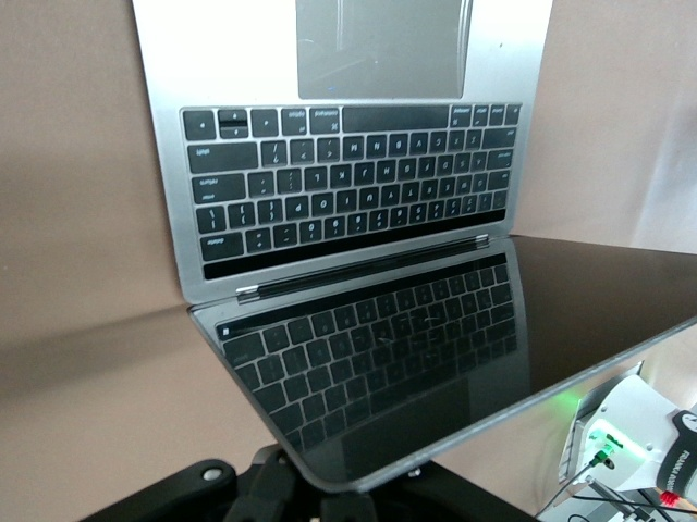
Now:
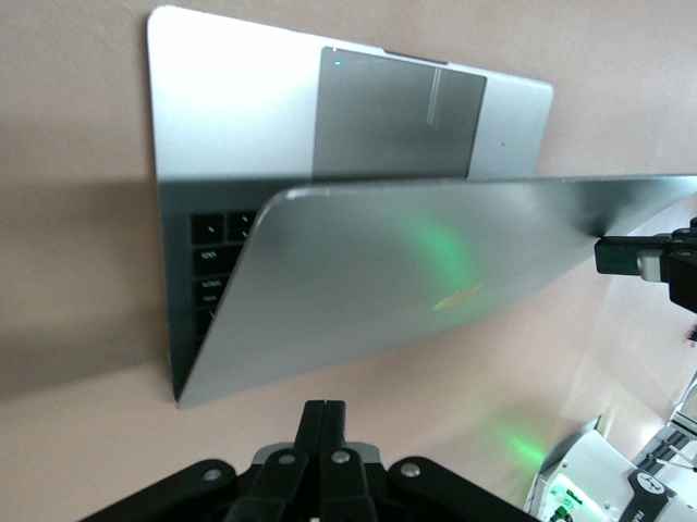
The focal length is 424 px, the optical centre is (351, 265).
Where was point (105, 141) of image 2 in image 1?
[94, 35]
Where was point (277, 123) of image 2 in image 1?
[257, 17]
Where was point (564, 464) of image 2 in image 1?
[603, 409]
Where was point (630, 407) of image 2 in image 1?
[677, 355]
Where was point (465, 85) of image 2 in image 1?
out of view
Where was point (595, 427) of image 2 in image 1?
[637, 373]
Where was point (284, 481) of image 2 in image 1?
on the gripper
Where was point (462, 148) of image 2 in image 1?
[455, 49]
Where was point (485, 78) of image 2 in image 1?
out of view
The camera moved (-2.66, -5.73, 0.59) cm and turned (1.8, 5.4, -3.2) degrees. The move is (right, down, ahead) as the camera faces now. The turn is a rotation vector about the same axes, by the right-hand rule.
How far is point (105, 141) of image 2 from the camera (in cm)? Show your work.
Same point in image 1: (94, 35)
Lens distortion: small
With the camera's turn undone = (94, 35) rotated by (-1.8, -5.4, 3.2) degrees = (55, 23)
Disparity in y = 23 − 141 = -118 px
Pixels from centre = 23 − 265 = -242 px
Depth = (focal length × move down − pixels from centre × move ahead) ÷ disparity = (424 × (-5.73) − (-242) × 0.59) ÷ (-118) = (-2429.52 − (-142.78)) ÷ (-118) = -2286.74 ÷ (-118) = 19.4 cm
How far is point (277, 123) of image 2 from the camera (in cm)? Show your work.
Same point in image 1: (257, 17)
Lens distortion: small
With the camera's turn undone = (257, 17) rotated by (-1.8, -5.4, 3.2) degrees = (230, 23)
Disparity in y = 23 − 123 = -100 px
Pixels from centre = 23 − 265 = -242 px
Depth = (focal length × move down − pixels from centre × move ahead) ÷ disparity = (424 × (-5.73) − (-242) × 0.59) ÷ (-100) = (-2429.52 − (-142.78)) ÷ (-100) = -2286.74 ÷ (-100) = 22.9 cm
